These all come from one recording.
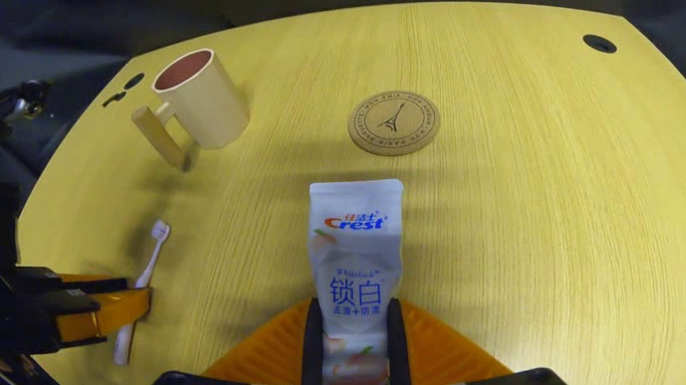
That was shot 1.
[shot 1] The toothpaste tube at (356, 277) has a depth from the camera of 5.2 inches.
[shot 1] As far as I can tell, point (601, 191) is 8.5 inches from the camera.
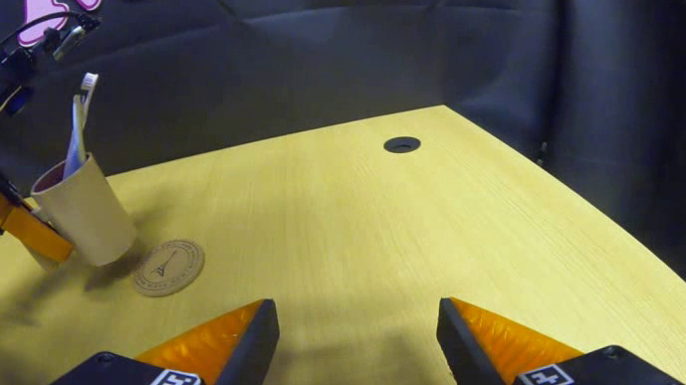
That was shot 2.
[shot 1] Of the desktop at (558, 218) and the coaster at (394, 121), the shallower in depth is the desktop.
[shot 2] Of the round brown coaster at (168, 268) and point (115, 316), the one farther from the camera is the round brown coaster at (168, 268).
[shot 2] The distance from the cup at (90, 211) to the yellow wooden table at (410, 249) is 11.6 inches.
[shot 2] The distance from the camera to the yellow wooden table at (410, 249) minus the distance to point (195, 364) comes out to 7.4 inches.
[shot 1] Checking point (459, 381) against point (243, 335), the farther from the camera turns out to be point (243, 335).
